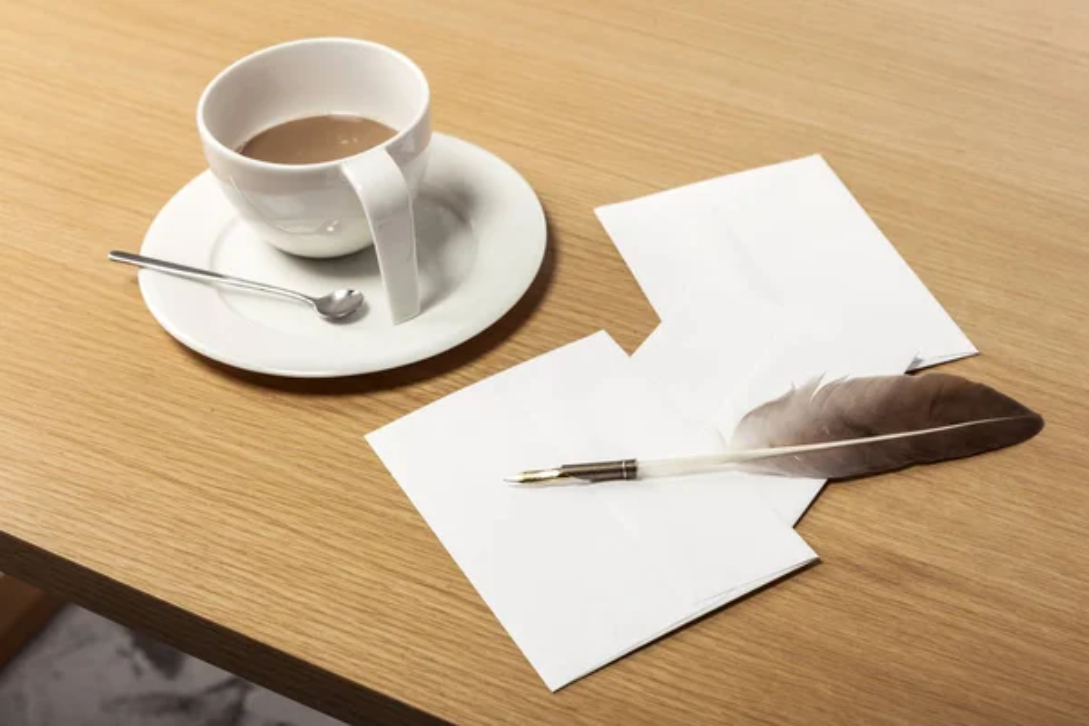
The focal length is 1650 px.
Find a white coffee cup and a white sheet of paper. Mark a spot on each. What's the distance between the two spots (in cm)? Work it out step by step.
White coffee cup: pixel (338, 184), depth ≈ 61.2 cm
White sheet of paper: pixel (581, 532), depth ≈ 58.1 cm
Offset in the image plane ≈ 15.5 cm
Depth offset = 61.2 − 58.1 = 3.1 cm
Straight-line distance = √(offset in the image plane² + depth offset²) = √(15.5² + 3.1²) = 15.8 cm
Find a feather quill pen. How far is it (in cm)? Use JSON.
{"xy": [843, 432], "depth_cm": 60.8}
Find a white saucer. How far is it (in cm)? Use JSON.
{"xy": [300, 342], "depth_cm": 62.3}
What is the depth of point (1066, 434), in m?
0.621
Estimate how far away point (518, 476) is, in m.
0.596
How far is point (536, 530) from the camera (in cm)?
58.2
